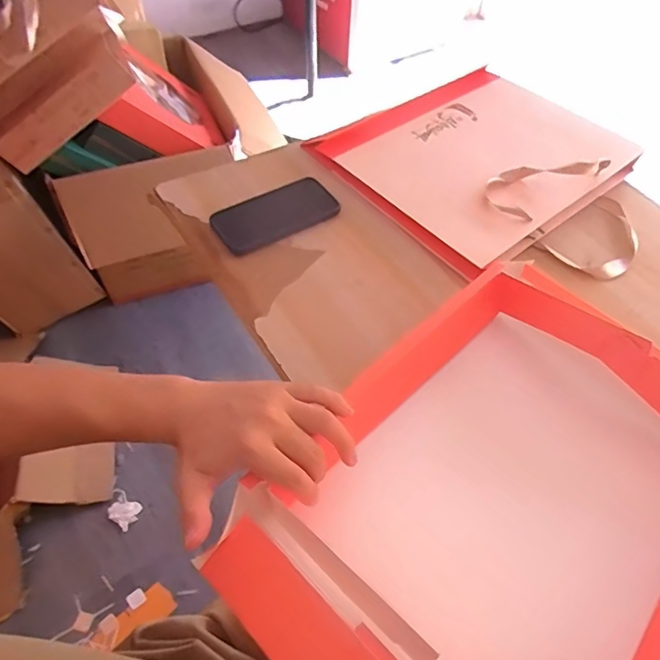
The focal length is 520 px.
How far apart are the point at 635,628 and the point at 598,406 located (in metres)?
0.200

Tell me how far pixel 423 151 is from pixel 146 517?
955 mm

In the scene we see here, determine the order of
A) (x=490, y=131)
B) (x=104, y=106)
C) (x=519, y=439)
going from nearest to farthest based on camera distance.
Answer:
1. (x=519, y=439)
2. (x=490, y=131)
3. (x=104, y=106)

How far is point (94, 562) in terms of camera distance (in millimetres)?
1080

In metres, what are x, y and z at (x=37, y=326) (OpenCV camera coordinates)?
(-0.765, -0.006, 1.404)

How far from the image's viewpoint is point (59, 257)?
1.338 m

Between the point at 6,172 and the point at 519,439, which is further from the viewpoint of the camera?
the point at 6,172

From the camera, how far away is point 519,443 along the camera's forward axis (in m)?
0.521

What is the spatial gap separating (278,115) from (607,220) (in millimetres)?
1605

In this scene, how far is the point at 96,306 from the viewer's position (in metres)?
1.479

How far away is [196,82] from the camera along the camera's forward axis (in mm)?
1396

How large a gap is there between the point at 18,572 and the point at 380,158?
1.054 metres

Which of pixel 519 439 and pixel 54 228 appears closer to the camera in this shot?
pixel 519 439

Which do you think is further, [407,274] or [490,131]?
[490,131]

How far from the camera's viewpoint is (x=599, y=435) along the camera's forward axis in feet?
1.635

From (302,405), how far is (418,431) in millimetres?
165

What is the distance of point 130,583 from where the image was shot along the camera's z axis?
106.5 centimetres

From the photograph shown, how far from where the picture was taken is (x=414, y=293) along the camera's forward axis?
628 mm

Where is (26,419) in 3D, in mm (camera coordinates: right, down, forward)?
(-240, 72, 422)

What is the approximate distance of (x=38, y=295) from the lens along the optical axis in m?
1.364

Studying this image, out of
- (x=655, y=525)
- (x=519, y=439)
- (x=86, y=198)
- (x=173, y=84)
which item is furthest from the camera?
(x=173, y=84)

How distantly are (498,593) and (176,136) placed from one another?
122.3 centimetres

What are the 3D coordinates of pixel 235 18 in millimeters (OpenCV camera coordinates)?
(-378, -1257, 2175)
